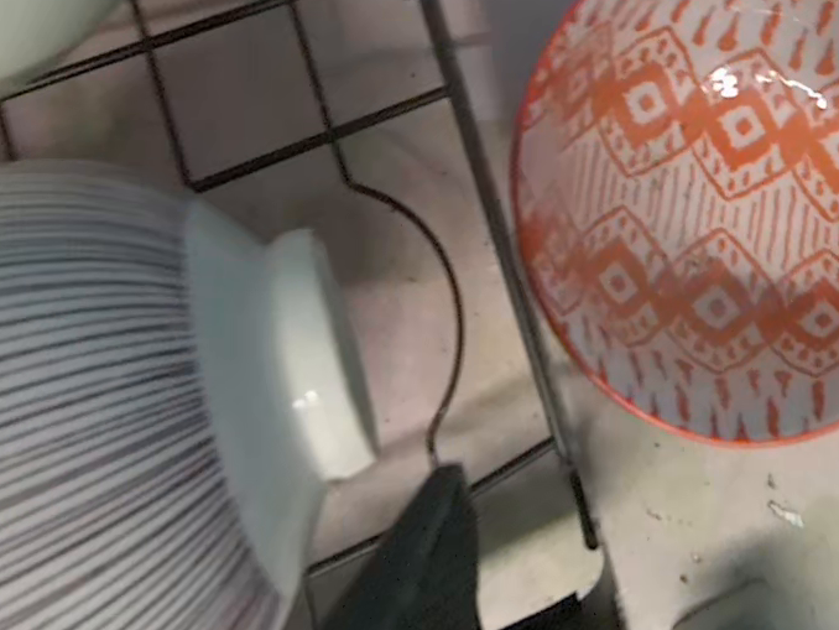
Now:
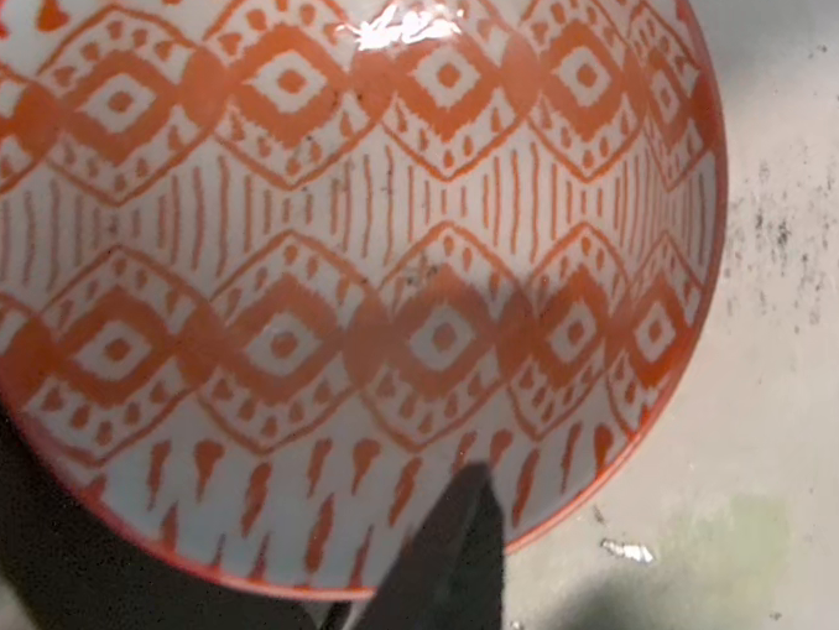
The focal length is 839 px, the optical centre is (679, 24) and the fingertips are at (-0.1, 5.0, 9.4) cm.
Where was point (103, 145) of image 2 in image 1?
[629, 129]
